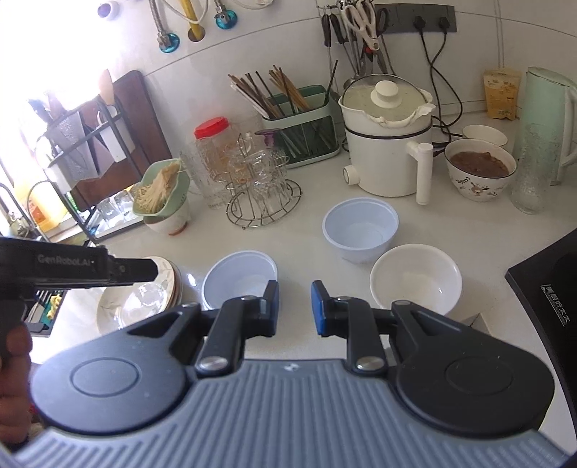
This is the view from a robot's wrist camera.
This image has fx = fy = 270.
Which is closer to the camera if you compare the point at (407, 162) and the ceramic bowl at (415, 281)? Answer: ceramic bowl at (415, 281)
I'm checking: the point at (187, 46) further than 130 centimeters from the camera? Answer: No
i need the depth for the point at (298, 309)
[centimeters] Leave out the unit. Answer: 36.6
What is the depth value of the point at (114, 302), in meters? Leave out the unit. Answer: 0.413
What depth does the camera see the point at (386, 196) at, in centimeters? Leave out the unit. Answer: 49.7
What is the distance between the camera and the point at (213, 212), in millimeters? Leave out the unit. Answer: 602
